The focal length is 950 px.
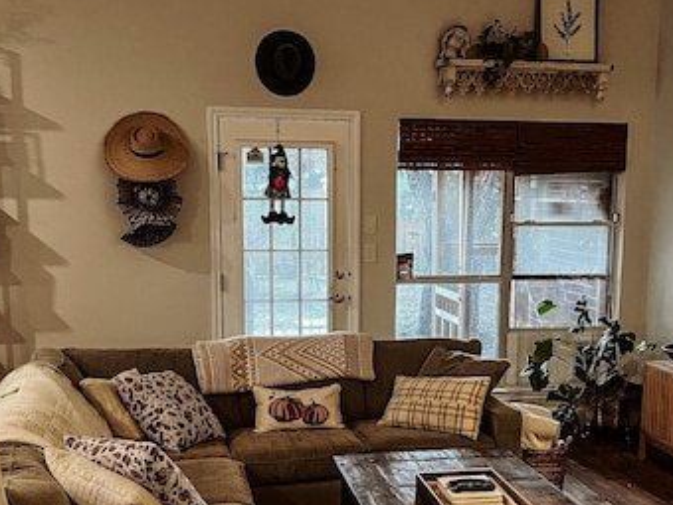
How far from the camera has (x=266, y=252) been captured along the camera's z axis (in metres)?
5.65

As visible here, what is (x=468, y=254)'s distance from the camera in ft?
19.7

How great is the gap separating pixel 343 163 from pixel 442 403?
6.15ft

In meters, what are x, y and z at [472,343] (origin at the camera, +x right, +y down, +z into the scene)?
(0.70, 0.47, 4.84)

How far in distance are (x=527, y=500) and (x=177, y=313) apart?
9.93ft

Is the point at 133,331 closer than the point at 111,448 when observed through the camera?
No

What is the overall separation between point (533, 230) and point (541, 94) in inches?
33.3

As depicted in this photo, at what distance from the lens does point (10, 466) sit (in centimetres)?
265

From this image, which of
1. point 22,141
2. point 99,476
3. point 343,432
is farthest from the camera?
point 22,141

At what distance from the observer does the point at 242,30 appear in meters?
5.56

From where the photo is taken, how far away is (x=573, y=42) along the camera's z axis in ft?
19.3

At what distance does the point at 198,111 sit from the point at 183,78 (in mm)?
202

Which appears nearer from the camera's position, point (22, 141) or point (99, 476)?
point (99, 476)

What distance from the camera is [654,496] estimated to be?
469 centimetres

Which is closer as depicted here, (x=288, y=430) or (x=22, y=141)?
(x=288, y=430)

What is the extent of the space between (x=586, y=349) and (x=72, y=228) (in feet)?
10.2

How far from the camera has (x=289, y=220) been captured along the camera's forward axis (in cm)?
564

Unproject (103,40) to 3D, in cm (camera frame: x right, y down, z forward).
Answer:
(-127, -116, 543)

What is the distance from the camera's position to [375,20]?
570cm

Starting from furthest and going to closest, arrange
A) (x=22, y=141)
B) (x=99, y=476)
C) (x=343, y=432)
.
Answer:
(x=22, y=141) → (x=343, y=432) → (x=99, y=476)

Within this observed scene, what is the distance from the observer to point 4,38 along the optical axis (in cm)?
532

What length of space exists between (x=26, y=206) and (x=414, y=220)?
7.39ft

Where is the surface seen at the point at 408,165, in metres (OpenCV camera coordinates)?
(0.44, -0.52, 5.79)
